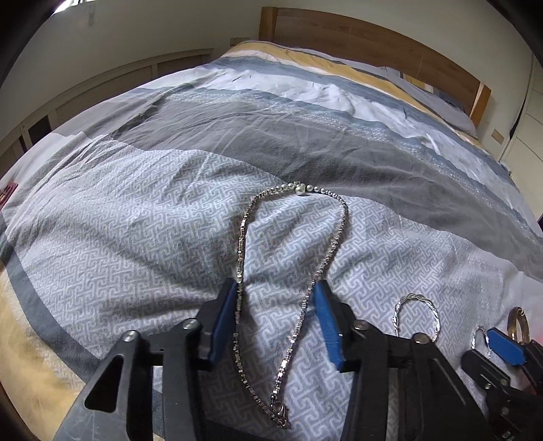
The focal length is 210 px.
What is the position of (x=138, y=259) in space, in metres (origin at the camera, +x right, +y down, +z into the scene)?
(-0.080, 0.016, 0.102)

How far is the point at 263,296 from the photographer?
103 mm

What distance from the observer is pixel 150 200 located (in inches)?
5.19

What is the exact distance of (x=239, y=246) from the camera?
0.119 meters

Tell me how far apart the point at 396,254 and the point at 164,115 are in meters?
0.327

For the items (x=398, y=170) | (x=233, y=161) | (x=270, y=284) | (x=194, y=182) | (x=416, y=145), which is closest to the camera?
(x=270, y=284)

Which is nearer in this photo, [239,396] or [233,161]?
[239,396]

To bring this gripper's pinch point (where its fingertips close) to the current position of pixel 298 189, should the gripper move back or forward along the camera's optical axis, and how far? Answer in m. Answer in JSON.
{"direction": "forward", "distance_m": 0.031}

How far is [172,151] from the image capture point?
0.176 metres

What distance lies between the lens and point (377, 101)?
0.554 metres

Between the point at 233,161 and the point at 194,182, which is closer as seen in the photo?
the point at 194,182

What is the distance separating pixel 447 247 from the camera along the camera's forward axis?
144 mm

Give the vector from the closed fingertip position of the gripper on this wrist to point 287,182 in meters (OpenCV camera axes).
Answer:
(0.009, -0.074, 0.035)

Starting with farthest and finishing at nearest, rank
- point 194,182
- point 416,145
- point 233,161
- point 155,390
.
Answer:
point 416,145, point 233,161, point 194,182, point 155,390

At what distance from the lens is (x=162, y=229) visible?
0.387 feet

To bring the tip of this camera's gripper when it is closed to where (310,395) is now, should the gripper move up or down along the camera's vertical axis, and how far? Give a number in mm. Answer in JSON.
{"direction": "down", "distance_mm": 41}

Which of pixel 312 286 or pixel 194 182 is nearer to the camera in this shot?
pixel 312 286

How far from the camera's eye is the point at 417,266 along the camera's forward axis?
12.7 cm

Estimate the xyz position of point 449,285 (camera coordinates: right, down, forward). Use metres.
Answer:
(0.136, 0.042, 0.119)

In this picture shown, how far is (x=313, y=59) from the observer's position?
84.5 cm

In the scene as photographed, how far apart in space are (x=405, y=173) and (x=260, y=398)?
256mm

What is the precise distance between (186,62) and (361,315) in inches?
72.36

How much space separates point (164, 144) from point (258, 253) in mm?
163

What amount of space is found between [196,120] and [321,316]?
0.257 m

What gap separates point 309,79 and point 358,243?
702 mm

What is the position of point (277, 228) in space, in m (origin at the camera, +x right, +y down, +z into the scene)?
(0.001, -0.002, 0.132)

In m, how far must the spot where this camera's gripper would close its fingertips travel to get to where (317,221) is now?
0.052
